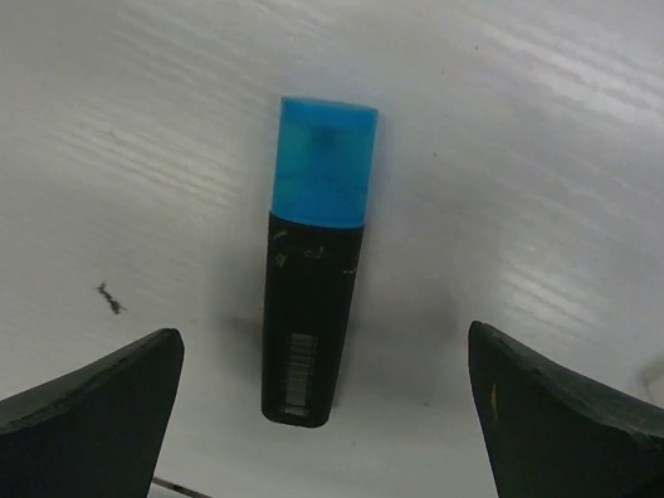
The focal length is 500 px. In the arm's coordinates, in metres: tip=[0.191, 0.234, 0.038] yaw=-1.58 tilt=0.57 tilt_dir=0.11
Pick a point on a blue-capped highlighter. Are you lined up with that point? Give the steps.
Blue-capped highlighter: pixel (315, 327)
Where the gripper would land: (325, 329)
Error right in the picture ≈ -0.003 m
Error up in the picture ≈ 0.001 m
Picture right, in the arm's axes = (cos(yaw), sin(yaw)) = (cos(-1.58), sin(-1.58)) = (-0.009, -1.000)
Picture up, in the arm's axes = (-sin(yaw), cos(yaw)) = (1.000, -0.009)
Move = error right × picture right + error up × picture up = -0.003 × (-0.009, -1.000) + 0.001 × (1.000, -0.009) = (0.001, 0.003) m
New position = tip + move = (0.191, 0.234) + (0.001, 0.003) = (0.192, 0.237) m
Distance to move = √(0.001² + 0.003²) = 0.003 m
Lined up (within 0.02 m)? 0.003 < 0.02, so yes
